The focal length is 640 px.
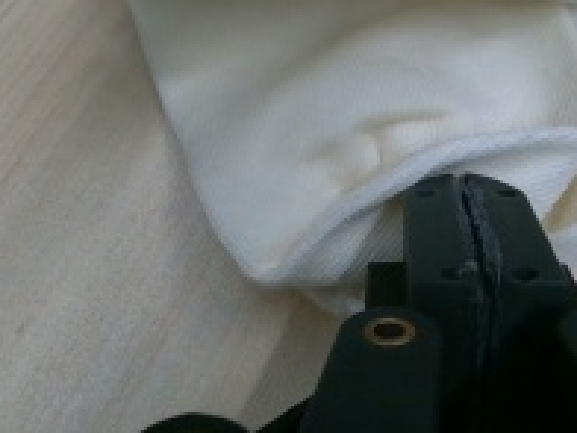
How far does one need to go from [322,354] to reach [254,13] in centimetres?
5.6

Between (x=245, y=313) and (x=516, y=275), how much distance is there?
56 millimetres

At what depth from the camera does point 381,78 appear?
0.313ft

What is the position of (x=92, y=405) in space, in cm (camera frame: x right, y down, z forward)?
(-3.1, 3.1, 11.3)

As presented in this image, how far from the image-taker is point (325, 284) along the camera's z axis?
9.4cm

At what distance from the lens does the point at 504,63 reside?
0.10 metres

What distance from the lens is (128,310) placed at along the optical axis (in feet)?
0.39

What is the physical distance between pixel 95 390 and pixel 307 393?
0.04 metres

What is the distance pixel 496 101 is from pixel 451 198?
1.9 cm

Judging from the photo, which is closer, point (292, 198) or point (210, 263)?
point (292, 198)

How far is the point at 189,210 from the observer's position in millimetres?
124

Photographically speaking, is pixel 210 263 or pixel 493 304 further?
pixel 210 263

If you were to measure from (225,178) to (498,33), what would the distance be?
0.05 metres

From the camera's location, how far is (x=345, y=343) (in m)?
0.07

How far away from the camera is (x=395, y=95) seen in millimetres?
94

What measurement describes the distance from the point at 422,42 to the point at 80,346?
0.08m

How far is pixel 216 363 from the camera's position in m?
0.11

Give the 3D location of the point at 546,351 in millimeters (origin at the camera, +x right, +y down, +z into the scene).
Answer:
(28, 15, 67)

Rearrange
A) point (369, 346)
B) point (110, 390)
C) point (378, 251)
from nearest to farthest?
point (369, 346) < point (378, 251) < point (110, 390)

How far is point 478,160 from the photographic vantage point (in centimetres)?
9.2

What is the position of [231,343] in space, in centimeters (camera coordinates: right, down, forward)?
(-0.9, 2.2, 11.5)

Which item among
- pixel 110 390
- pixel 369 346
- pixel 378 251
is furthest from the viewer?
pixel 110 390

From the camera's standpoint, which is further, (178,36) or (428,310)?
(178,36)
